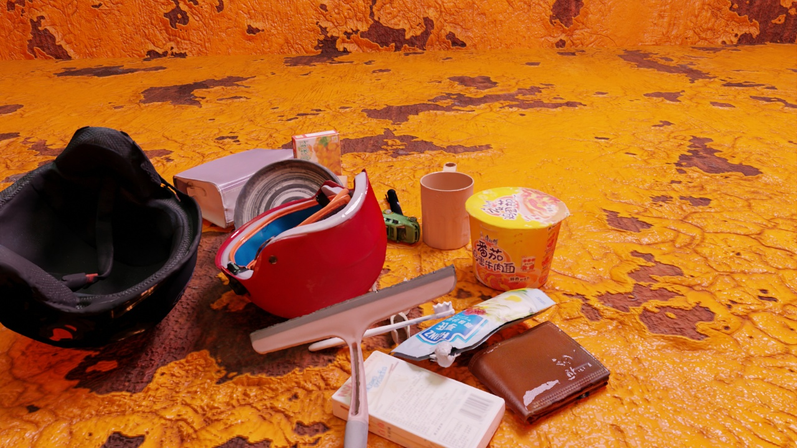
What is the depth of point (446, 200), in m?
0.890
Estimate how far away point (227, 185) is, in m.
1.004
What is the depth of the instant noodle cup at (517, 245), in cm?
80.9
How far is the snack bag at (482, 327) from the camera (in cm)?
67.0
